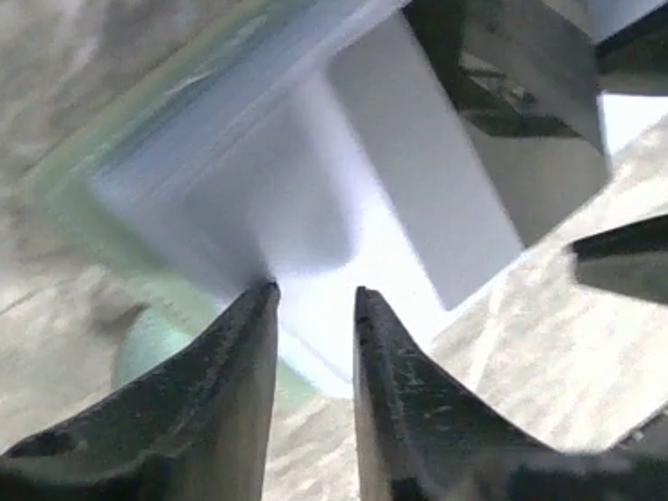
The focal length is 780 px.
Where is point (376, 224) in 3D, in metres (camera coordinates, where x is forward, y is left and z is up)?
(0.159, -0.009, 0.005)

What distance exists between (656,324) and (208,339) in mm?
240

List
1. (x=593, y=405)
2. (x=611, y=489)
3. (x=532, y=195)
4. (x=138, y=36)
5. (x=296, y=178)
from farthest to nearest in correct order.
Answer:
(x=593, y=405) → (x=532, y=195) → (x=296, y=178) → (x=138, y=36) → (x=611, y=489)

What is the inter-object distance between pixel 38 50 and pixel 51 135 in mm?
15

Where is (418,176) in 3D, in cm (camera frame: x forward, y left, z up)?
(15.6, -1.7, 1.5)

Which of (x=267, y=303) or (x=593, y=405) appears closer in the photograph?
(x=267, y=303)

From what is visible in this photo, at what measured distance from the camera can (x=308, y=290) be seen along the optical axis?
161 millimetres

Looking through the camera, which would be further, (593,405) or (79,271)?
(593,405)

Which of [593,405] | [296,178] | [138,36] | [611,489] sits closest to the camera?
[611,489]

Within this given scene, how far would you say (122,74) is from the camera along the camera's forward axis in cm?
12.5

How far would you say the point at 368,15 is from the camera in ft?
0.434

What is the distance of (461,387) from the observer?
0.315ft

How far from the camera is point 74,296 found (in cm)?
14.9

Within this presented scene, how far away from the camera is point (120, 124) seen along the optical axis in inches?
5.12

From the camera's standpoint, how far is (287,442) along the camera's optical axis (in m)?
0.220

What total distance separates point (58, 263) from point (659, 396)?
30.1 centimetres

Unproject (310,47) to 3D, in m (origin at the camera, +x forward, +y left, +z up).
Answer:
(0.132, 0.004, 0.035)

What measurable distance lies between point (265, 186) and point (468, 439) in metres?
0.075

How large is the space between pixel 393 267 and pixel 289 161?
0.128ft

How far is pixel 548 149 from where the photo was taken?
0.168m

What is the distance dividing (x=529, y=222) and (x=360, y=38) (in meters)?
0.070

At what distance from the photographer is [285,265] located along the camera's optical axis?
0.507 ft

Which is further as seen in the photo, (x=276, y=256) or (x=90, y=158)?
(x=276, y=256)
